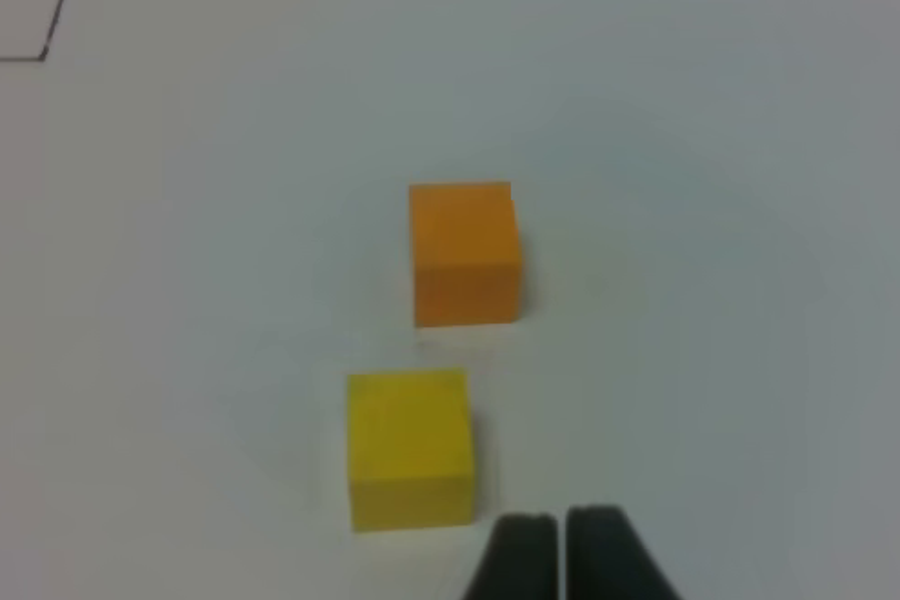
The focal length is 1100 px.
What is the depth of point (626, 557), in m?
0.104
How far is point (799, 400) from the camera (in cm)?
43.0
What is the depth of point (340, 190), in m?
0.477
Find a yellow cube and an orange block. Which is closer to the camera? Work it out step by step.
Yellow cube: pixel (411, 446), depth ≈ 35.8 cm
Orange block: pixel (464, 231), depth ≈ 41.6 cm
Depths: 35.8 < 41.6
Closer: yellow cube
